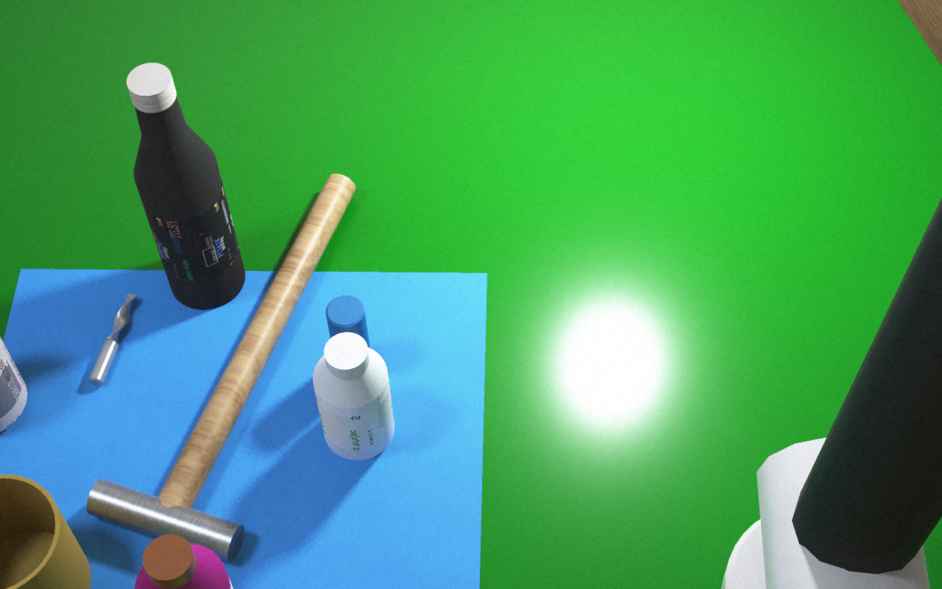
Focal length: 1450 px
[INFO] lens-to-hammer at pixel column 227, row 400 distance: 106 centimetres
[INFO] lens-to-bottle at pixel column 183, row 196 distance: 103 centimetres
[INFO] lens-to-surface at column 344, row 436 distance: 103 centimetres
[INFO] lens-to-surface at column 233, row 271 distance: 112 centimetres
[INFO] lens-to-surface at column 425, row 263 distance: 116 centimetres
[INFO] lens-to-surface at column 826, row 537 distance: 84 centimetres
